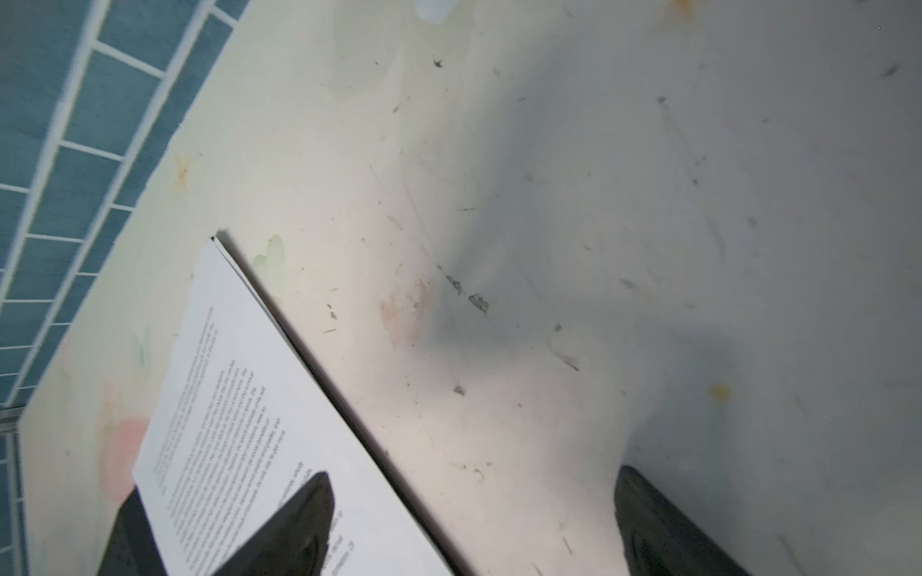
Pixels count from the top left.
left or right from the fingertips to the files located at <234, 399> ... left
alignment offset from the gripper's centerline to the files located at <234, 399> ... left 5.6 in, down 2.1 in
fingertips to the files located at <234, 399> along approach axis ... 3.6 in
